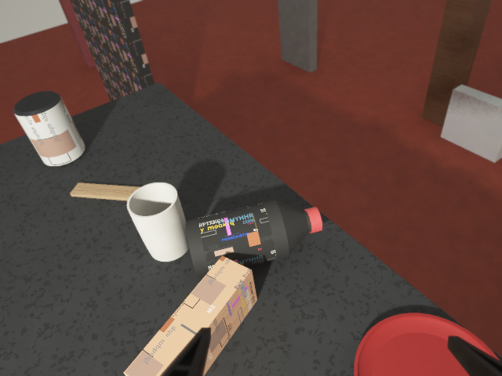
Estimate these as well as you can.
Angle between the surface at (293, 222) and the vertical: 41°
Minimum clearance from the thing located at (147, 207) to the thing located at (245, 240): 0.6cm
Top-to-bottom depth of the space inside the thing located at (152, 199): 8.2cm
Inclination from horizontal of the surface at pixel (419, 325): 24°
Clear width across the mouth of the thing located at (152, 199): 5.5cm
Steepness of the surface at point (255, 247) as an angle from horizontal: 65°
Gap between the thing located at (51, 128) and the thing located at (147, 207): 25.5cm
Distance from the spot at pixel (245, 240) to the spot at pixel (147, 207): 14.5cm
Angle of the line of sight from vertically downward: 48°
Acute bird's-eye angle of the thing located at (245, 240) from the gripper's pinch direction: 14°
